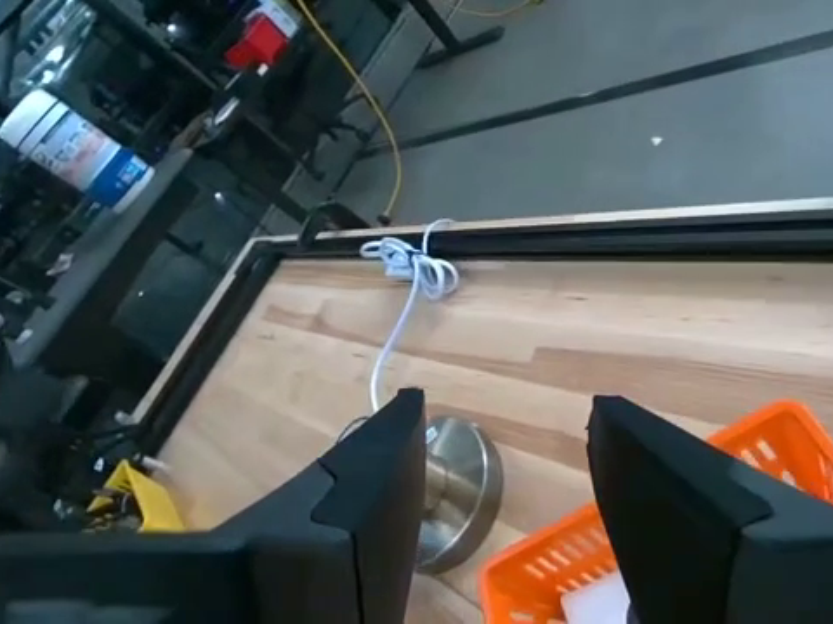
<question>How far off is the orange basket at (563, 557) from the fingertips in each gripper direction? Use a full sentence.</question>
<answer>Seen from the gripper's frame, the fingertips reach the orange basket at (563, 557) by moving 3.5cm right, 13.3cm down and 10.1cm forward.</answer>
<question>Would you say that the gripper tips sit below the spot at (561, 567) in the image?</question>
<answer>No.</answer>
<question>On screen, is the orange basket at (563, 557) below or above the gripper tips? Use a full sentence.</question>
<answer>The orange basket at (563, 557) appears below the gripper tips in the picture.</answer>
